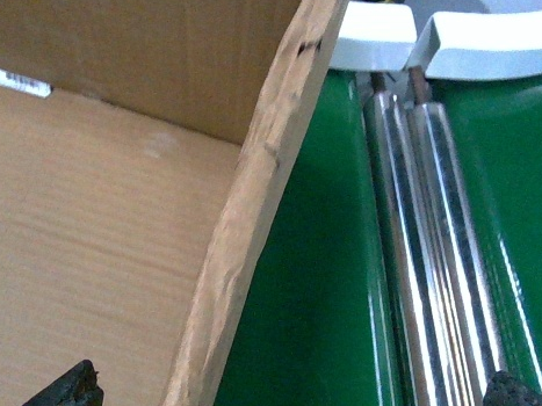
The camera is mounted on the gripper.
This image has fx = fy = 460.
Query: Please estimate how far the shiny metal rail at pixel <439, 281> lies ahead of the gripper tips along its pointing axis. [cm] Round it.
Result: I'd say 20 centimeters.
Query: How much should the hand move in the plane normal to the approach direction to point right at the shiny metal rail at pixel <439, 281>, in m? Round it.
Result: To line the gripper up with the shiny metal rail at pixel <439, 281> in its own frame, it should move 0.12 meters right and 0.09 meters down.
